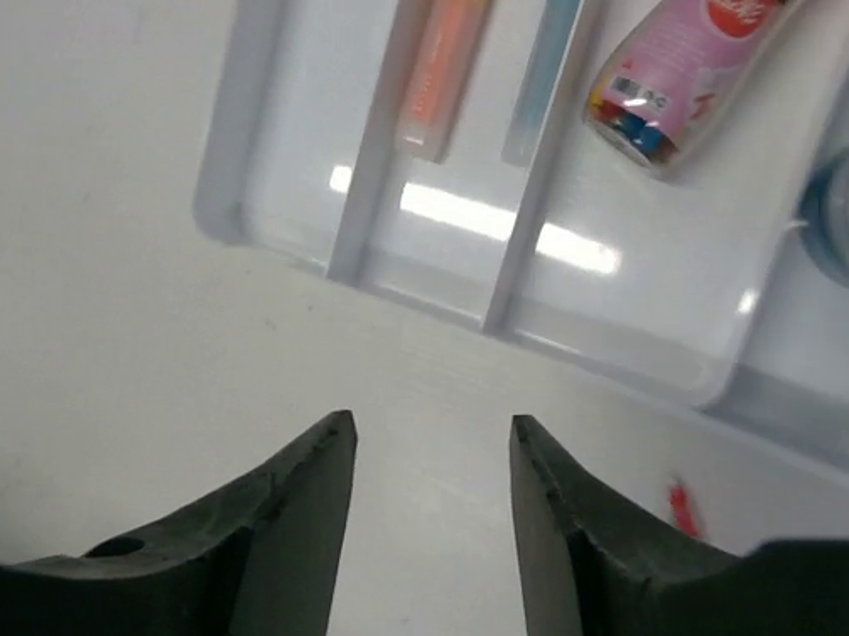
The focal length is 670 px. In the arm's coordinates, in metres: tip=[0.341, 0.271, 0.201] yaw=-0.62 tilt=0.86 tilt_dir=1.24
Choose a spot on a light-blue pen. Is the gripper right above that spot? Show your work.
Light-blue pen: pixel (544, 66)
Where the gripper would land: (563, 363)
Offset right in the picture ≈ -0.008 m
Offset up in the picture ≈ 0.137 m
Picture right, in the arm's axes = (cos(yaw), sin(yaw)) = (cos(-0.62), sin(-0.62)) = (0.814, -0.581)
Picture up, in the arm's axes = (-sin(yaw), cos(yaw)) = (0.581, 0.814)
Move = offset right · picture right + offset up · picture up = -0.008 · (0.814, -0.581) + 0.137 · (0.581, 0.814) = (0.073, 0.116) m
Target = tip + move = (0.341, 0.271) + (0.073, 0.116) = (0.414, 0.387) m
Distance to move = √(0.073² + 0.116²) = 0.137 m
Lined up (within 0.02 m)? 0.137 ≥ 0.02, so no
